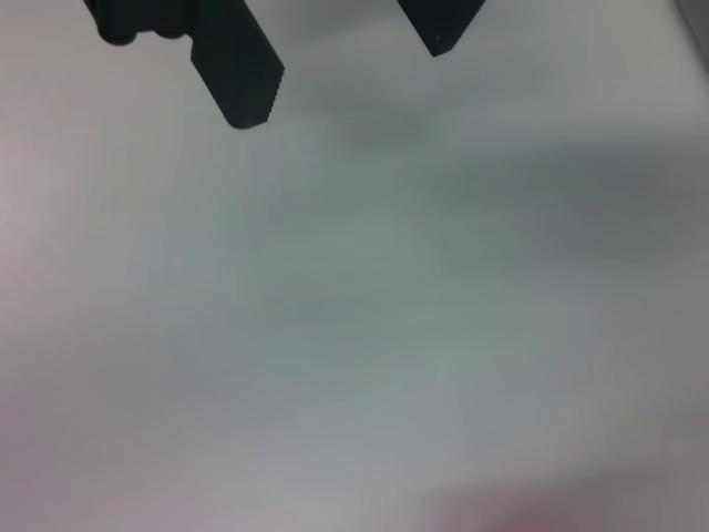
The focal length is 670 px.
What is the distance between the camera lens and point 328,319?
0.231m

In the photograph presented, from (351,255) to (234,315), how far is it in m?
0.047

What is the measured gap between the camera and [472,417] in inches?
8.37

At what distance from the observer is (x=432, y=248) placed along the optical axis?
24.2 centimetres

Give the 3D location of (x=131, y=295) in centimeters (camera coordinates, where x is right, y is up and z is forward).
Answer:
(-8.2, -0.9, 23.9)

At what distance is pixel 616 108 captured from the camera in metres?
0.268

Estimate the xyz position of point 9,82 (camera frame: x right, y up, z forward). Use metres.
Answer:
(-0.149, 0.079, 0.287)

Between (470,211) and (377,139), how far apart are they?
1.91 inches

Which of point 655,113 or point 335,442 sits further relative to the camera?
point 655,113

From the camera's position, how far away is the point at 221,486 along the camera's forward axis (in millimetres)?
206

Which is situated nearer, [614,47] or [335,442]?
[335,442]

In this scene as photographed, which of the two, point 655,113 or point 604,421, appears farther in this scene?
point 655,113

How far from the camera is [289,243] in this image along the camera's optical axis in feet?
0.806

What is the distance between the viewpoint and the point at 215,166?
263 millimetres

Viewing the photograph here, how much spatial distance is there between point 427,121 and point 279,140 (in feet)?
0.195

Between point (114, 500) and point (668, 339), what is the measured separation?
18.3 centimetres

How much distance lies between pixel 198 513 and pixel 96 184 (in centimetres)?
13.3

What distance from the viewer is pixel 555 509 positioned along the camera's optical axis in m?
0.199

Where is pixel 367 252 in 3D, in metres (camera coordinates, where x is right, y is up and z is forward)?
(0.002, 0.006, 0.242)

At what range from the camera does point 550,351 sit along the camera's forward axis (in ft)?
0.730

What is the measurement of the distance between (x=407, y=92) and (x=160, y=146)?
10.2 cm
